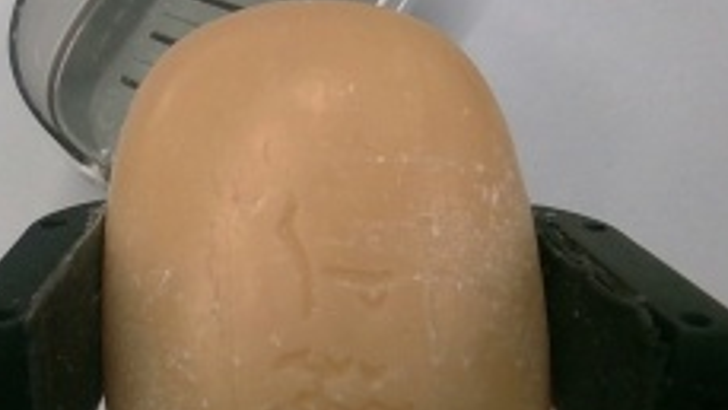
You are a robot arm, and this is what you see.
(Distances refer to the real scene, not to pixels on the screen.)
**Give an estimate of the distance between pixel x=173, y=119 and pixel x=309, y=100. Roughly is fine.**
2 cm

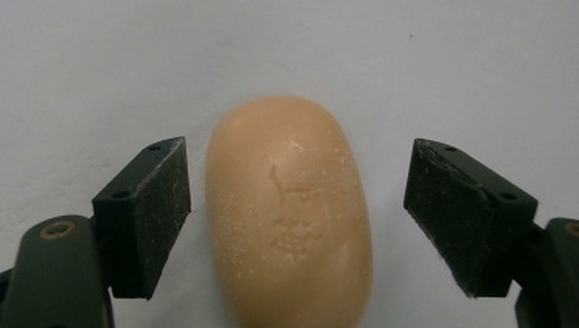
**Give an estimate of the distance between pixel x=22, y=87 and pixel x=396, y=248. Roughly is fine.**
17 cm

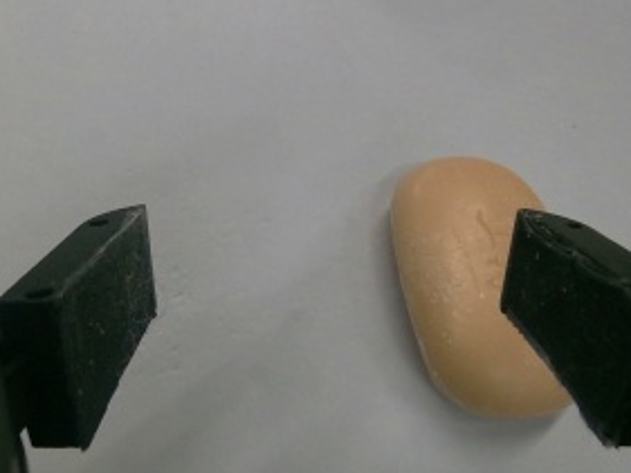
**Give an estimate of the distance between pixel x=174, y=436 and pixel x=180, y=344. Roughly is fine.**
3 cm

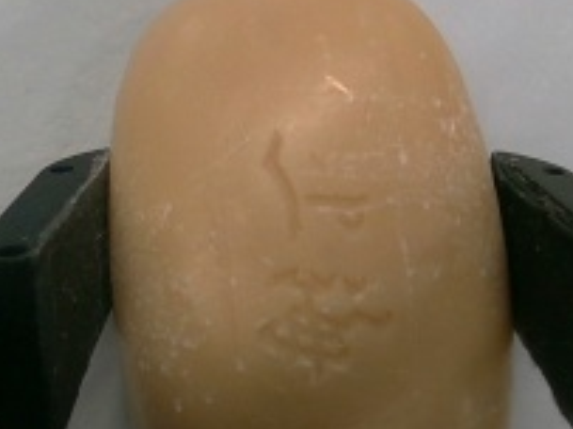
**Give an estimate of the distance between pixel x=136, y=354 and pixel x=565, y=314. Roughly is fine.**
5 cm

